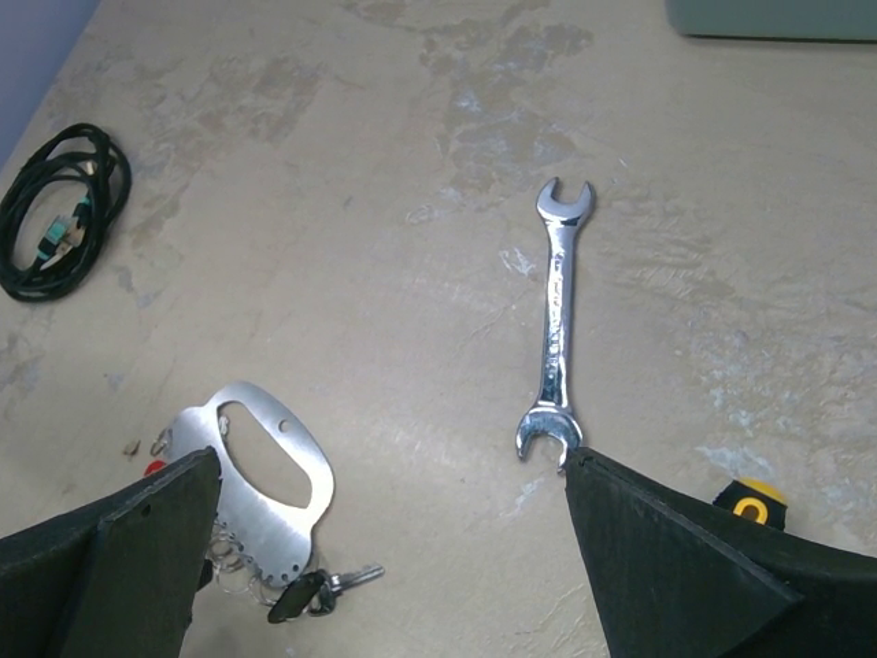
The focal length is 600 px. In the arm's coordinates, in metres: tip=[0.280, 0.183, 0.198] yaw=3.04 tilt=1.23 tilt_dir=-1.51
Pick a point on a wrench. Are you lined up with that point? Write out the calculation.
Wrench: pixel (548, 421)
Where the gripper would land if lowered vertically: (548, 510)
Gap right in the picture ≈ 0.005 m
Gap up in the picture ≈ 0.045 m
Picture right, in the arm's axes = (cos(yaw), sin(yaw)) = (cos(3.04), sin(3.04)) = (-0.995, 0.101)
Picture up, in the arm's axes = (-sin(yaw), cos(yaw)) = (-0.101, -0.995)
Move = gap right × picture right + gap up × picture up = 0.005 × (-0.995, 0.101) + 0.045 × (-0.101, -0.995) = (-0.010, -0.044) m
New position = tip + move = (0.280, 0.183) + (-0.010, -0.044) = (0.270, 0.139) m
Distance to move = √((-0.010)² + (-0.044)²) = 0.045 m
Lined up (within 0.02 m)? 0.045 ≥ 0.02, so no
